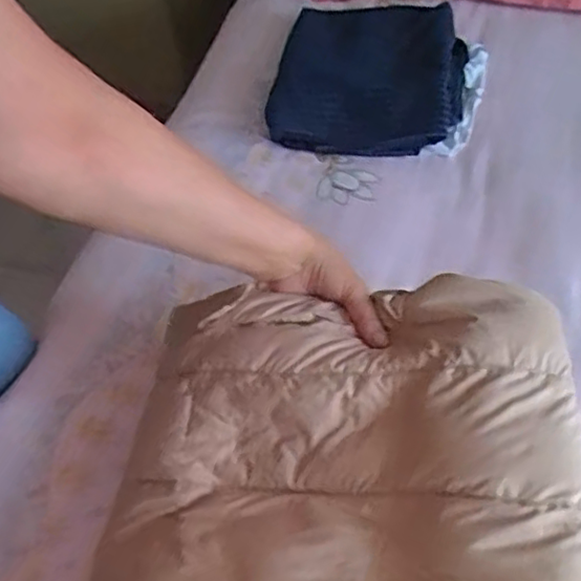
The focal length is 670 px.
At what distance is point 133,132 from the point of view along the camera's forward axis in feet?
1.505

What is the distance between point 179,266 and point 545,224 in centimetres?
43.1

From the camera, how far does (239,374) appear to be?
0.561 m

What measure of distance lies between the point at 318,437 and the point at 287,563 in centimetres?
9.9

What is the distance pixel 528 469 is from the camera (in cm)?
45.5

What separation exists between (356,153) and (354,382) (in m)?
0.436

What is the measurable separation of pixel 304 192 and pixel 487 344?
15.84 inches

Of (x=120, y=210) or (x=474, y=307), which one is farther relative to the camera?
(x=474, y=307)

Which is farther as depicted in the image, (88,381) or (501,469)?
(88,381)

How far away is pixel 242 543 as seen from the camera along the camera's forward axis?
493 millimetres

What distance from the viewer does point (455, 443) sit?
47.7 centimetres

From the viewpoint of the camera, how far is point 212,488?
55.0cm

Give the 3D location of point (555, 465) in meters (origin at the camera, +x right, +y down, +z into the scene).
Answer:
(0.190, 0.126, 0.457)

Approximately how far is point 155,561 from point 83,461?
189mm

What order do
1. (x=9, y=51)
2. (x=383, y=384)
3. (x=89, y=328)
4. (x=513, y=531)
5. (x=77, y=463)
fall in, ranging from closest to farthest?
(x=9, y=51) < (x=513, y=531) < (x=383, y=384) < (x=77, y=463) < (x=89, y=328)

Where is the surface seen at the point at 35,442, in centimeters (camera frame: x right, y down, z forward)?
(-24.1, 14.6, 67.7)

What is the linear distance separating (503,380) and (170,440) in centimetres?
27.4

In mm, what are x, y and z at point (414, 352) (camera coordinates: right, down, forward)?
(102, 51, 534)

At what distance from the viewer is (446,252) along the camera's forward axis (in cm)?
77.7

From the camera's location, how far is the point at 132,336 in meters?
0.729

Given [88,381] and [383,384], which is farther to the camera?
[88,381]

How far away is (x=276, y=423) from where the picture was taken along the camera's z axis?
542 mm

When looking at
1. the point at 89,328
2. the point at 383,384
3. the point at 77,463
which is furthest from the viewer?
the point at 89,328
